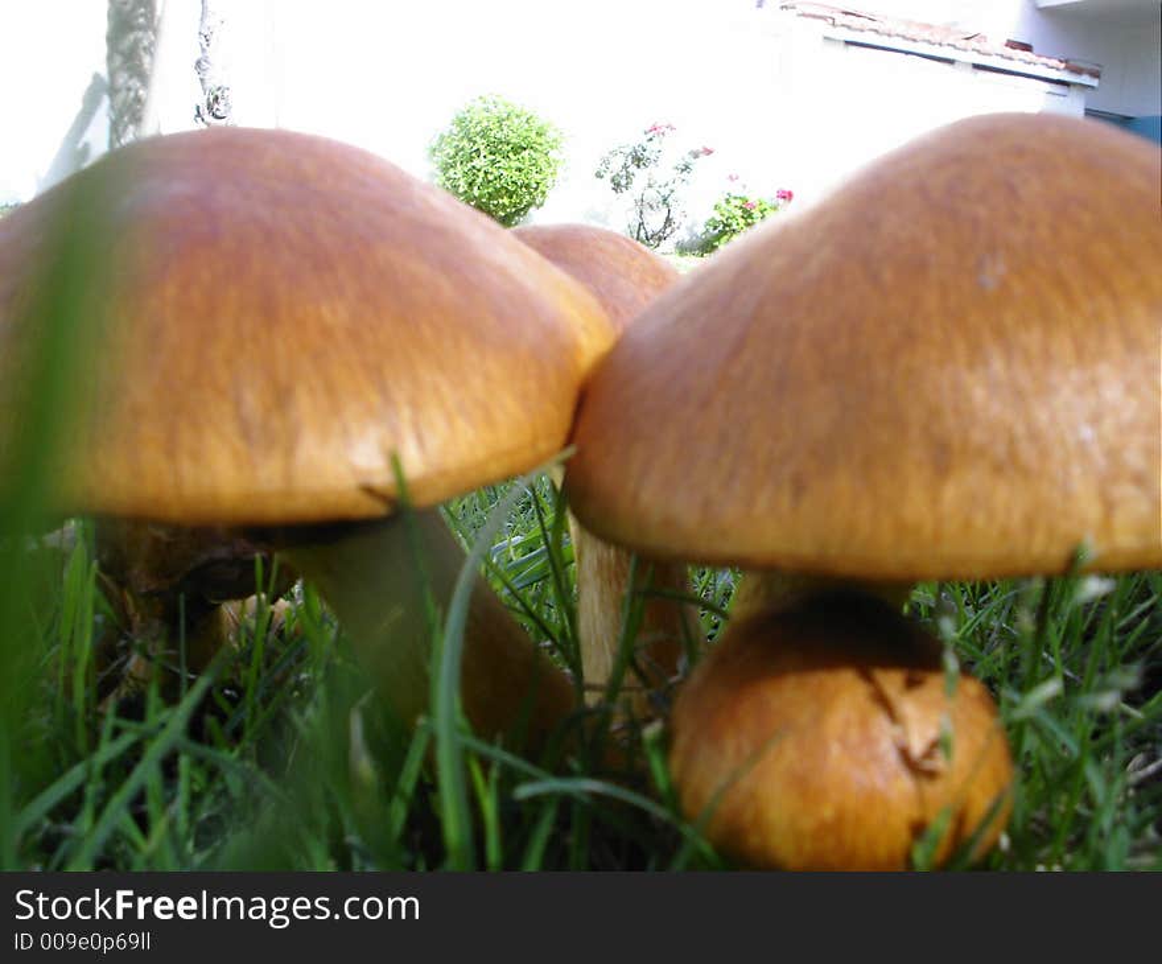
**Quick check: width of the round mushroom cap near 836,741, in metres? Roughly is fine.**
Approximately 0.04 metres.

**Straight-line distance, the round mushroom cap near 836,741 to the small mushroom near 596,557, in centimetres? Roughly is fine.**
Approximately 11 centimetres.

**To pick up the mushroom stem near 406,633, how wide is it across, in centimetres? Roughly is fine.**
It's about 2 centimetres across.

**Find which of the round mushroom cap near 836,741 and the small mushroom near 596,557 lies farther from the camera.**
The small mushroom lies farther out.

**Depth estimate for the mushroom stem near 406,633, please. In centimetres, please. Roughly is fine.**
Its depth is about 25 centimetres.

